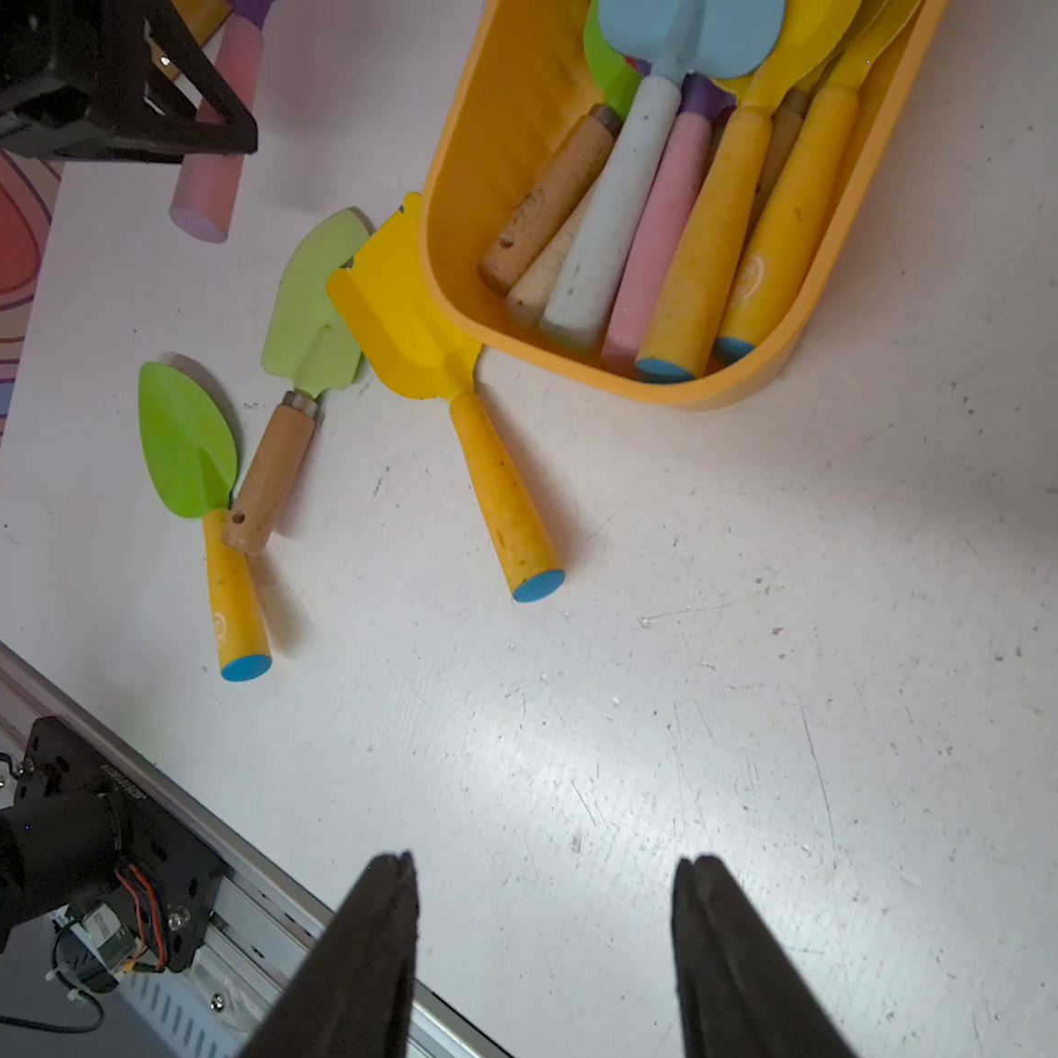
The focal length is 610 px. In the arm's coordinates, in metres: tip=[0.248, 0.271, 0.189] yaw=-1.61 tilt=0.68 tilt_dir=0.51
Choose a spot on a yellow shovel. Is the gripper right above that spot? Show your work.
Yellow shovel: at (418, 354)
Where the gripper would land: (724, 715)
Gap right in the picture: about -0.157 m
Gap up in the picture: about 0.170 m
Picture right, in the arm's axes = (cos(yaw), sin(yaw)) = (cos(-1.61), sin(-1.61)) = (-0.039, -0.999)
Picture up, in the arm's axes = (-sin(yaw), cos(yaw)) = (0.999, -0.039)
Move = gap right * picture right + gap up * picture up = -0.157 * (-0.039, -0.999) + 0.170 * (0.999, -0.039) = (0.176, 0.150) m
Target = tip + move = (0.248, 0.271) + (0.176, 0.150) = (0.424, 0.421) m
Distance to move = sqrt(0.176^2 + 0.150^2) = 0.231 m
Lined up (within 0.02 m)? 0.231 >= 0.02, so no
